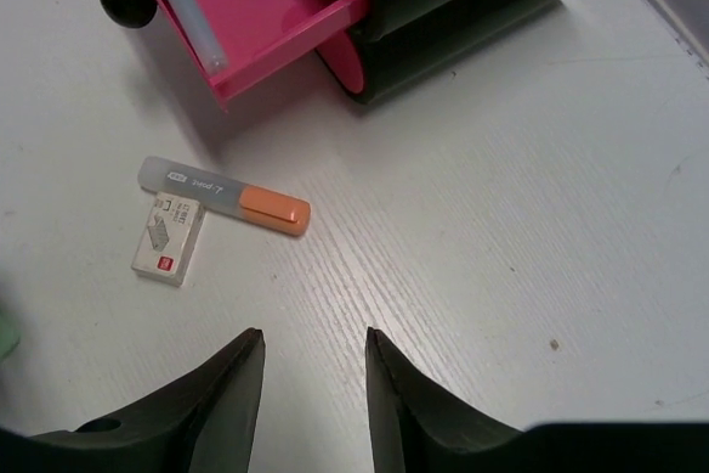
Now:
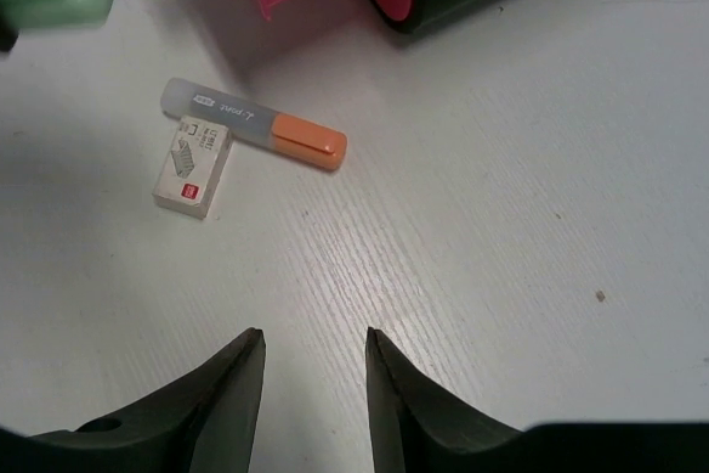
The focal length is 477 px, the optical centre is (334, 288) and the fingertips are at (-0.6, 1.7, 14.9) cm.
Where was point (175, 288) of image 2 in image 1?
[155, 353]
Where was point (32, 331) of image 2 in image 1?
[23, 399]
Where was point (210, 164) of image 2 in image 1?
[183, 237]
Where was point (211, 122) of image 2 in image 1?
[184, 197]
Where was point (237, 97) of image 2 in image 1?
[208, 172]
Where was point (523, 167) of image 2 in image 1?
[478, 223]
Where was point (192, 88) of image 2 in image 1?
[166, 164]
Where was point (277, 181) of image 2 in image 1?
[247, 248]
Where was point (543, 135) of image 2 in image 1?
[496, 192]
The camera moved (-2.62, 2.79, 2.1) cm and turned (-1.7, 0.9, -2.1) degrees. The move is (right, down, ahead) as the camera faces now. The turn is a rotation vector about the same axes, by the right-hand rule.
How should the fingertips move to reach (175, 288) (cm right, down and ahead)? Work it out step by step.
In image 1: (155, 353)
Lens distortion: small
Without the rotation = (155, 353) rotated by (1.7, -0.9, 2.1) degrees = (145, 332)
Parallax in y = 332 - 288 = 44 px
Pixels from centre = 332 - 288 = 44 px
Depth = (focal length * move down - pixels from centre * move ahead) / parallax = (477 * 2.79 - 44 * 2.1) / 44 = (1330.83 - 92.4) / 44 = 1238.43 / 44 = 28.1 cm
Right of the camera = (x - centre x) * depth / focal length = (175 - 334) * 28.1 / 477 = -9.4 cm
Down from the camera = (y - centre y) * depth / focal length = (288 - 288) * 28.1 / 477 = 0.0 cm
From the fingertips = (right, down, depth) - fingertips = (-9.4, 0.0, 28.1) - (-0.6, 1.7, 14.9) = (-8.8, -1.7, 13.2) cm
Between the fingers? no
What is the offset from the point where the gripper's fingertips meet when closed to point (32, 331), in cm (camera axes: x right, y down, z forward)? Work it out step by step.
In image 1: (23, 399)
Lens distortion: small
Without the rotation = (23, 399) rotated by (1.7, -0.9, 2.1) degrees = (11, 374)
Parallax in y = 374 - 331 = 43 px
Pixels from centre = 374 - 288 = 86 px
Depth = (focal length * move down - pixels from centre * move ahead) / parallax = (477 * 2.79 - 86 * 2.1) / 43 = (1330.83 - 180.6) / 43 = 1150.23 / 43 = 26.7 cm
Right of the camera ~ -17.1 cm
Down from the camera ~ 2.4 cm
From the fingertips = (right, down, depth) - fingertips = (-17.1, 2.4, 26.7) - (-0.6, 1.7, 14.9) = (-16.5, 0.7, 11.8) cm
Between the fingers? no
